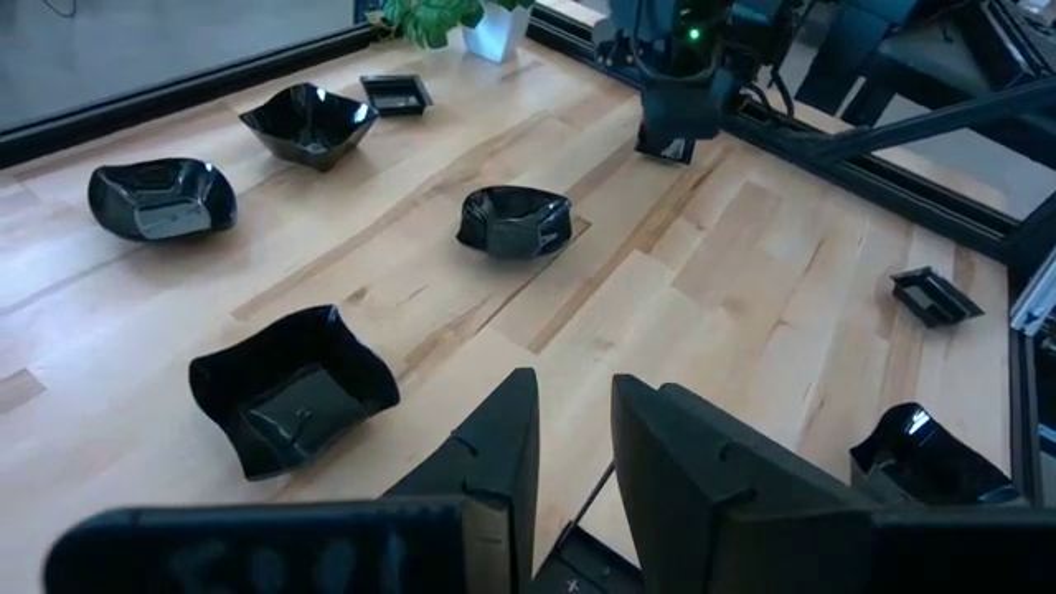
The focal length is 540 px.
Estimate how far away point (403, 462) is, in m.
0.307
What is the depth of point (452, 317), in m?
0.383
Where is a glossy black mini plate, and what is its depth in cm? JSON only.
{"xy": [287, 388], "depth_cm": 32.3}
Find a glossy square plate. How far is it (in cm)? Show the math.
Position in the image: (309, 124)
Edge pixels: (260, 107), (356, 143)
Size in the image = √((356 - 260)² + (143 - 107)²) = 103 px
Real size ≈ 8.8 cm
Distance from the camera = focal length · real size / size in the image = 540 · 8.8 / 103 = 46.1 cm
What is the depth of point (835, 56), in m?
0.866
